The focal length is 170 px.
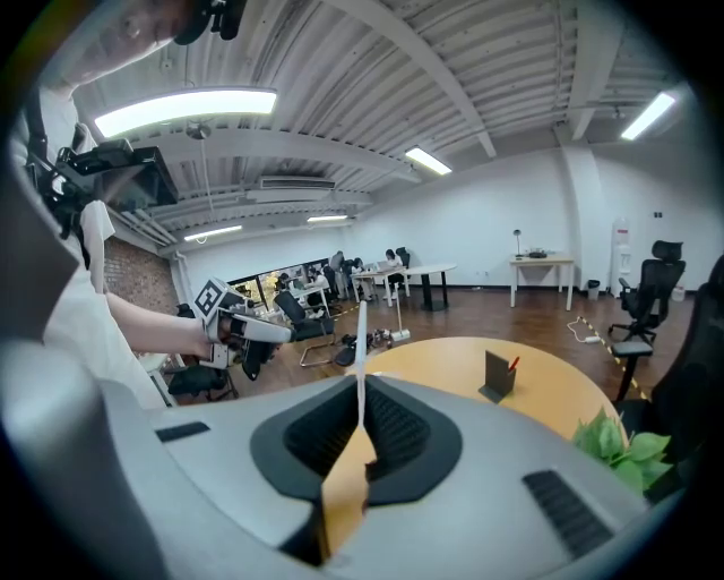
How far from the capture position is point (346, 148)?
2.203m

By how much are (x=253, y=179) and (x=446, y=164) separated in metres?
3.275

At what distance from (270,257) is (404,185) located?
4356mm

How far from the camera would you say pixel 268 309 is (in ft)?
16.440

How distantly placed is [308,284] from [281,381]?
228.0 centimetres

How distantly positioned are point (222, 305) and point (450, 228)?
418.0 cm

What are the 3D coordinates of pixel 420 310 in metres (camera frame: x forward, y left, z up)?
(3.123, -1.130, -0.448)

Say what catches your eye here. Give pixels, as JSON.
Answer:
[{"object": "thin white card", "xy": [361, 334]}]

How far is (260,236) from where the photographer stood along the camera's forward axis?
15.010 ft

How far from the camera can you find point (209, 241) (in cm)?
336.2

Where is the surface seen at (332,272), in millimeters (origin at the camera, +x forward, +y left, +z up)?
(4071, 703, 365)

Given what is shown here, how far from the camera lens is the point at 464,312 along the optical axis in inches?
102.30

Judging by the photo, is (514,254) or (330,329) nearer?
(330,329)

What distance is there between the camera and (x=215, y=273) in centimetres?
391.7

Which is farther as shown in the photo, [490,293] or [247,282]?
[247,282]

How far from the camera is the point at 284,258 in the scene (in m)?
5.099

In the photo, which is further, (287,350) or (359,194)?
(359,194)

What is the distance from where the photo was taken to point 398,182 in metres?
4.007
